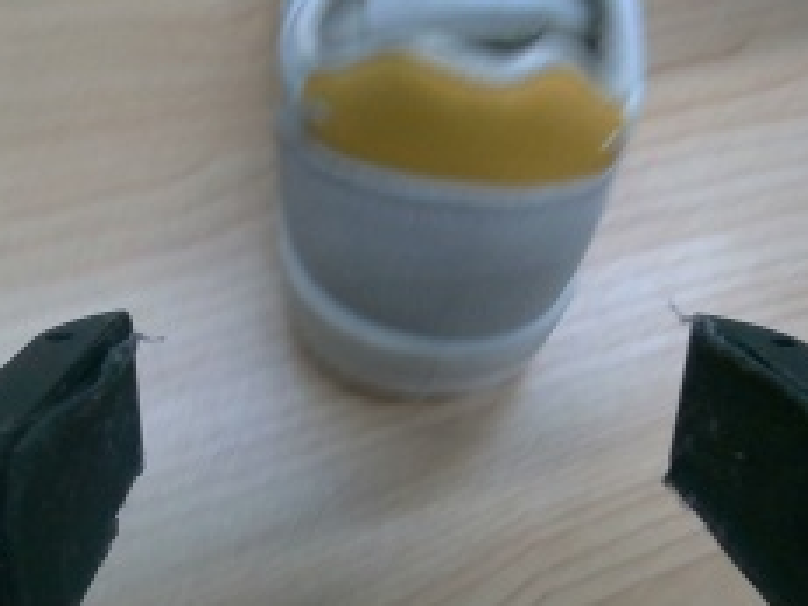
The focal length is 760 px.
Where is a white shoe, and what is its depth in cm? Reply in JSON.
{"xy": [414, 99], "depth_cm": 10.3}
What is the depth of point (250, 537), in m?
0.140
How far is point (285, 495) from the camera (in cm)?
14.4
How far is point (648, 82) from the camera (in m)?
0.207
